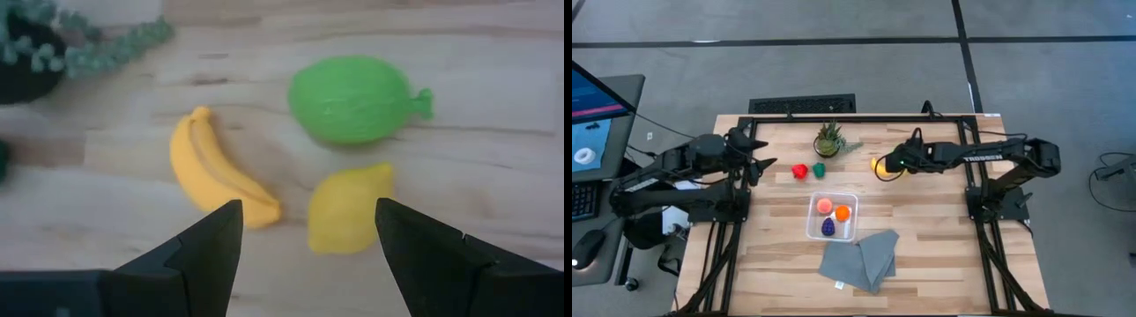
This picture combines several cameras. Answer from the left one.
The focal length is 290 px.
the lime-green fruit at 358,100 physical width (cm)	4.8
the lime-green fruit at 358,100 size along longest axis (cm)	8.0
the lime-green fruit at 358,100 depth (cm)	14.7
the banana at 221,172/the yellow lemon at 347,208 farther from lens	banana
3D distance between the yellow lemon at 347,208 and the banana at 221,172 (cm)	8.0
